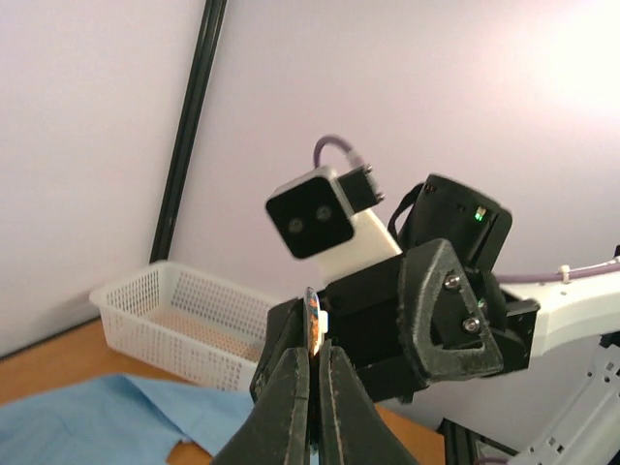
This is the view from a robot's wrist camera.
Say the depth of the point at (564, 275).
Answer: Around 34.5cm.
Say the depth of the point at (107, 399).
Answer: Around 55.7cm.
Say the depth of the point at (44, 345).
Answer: Around 63.9cm.
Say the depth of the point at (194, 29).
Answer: Around 75.1cm.
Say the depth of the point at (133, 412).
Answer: Around 55.4cm.
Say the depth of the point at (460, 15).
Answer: Around 66.2cm.
